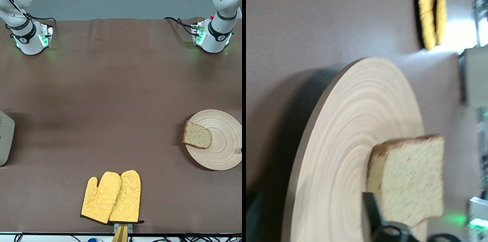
[request] Lateral offset, tool tip to the toast @ (408, 176)? Answer in cm.
[reply] 10.9 cm to the right
[request] How far forward until the jaws are level with the toast @ (408, 176)? Answer in cm.
[reply] 17.4 cm
